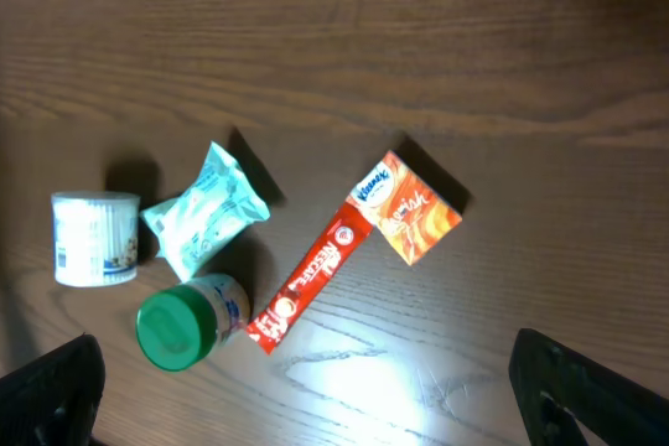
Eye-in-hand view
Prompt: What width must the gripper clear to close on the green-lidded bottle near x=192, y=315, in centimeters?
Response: Best guess: 5.9 centimeters.

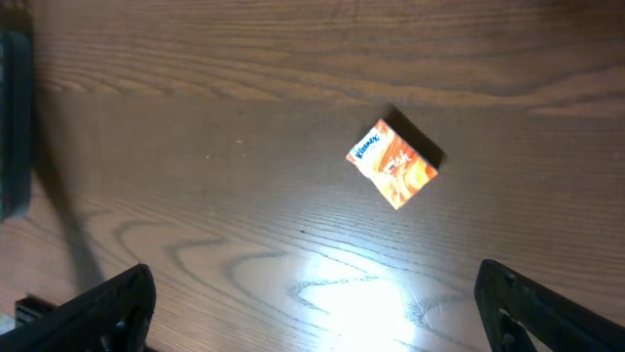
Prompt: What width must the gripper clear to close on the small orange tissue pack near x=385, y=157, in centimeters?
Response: Best guess: 4.7 centimeters.

